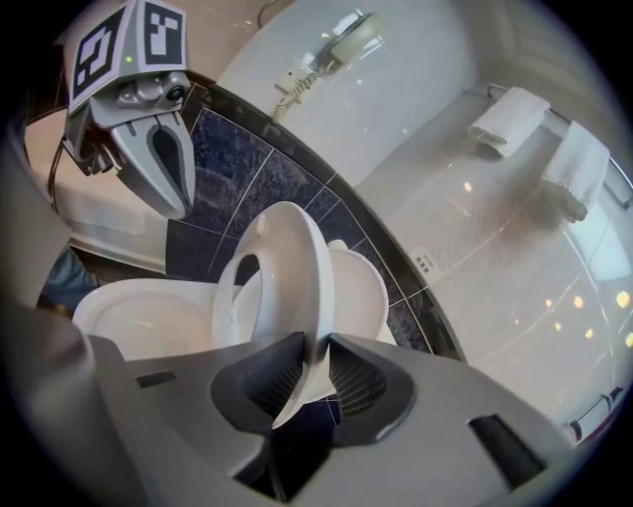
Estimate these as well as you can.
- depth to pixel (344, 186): 55.9 centimeters
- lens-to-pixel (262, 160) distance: 39.9 centimeters
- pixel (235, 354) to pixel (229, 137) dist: 49.9 centimeters
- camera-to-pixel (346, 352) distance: 8.0 centimeters
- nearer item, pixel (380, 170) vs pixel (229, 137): pixel (229, 137)
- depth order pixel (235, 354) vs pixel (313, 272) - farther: pixel (313, 272)
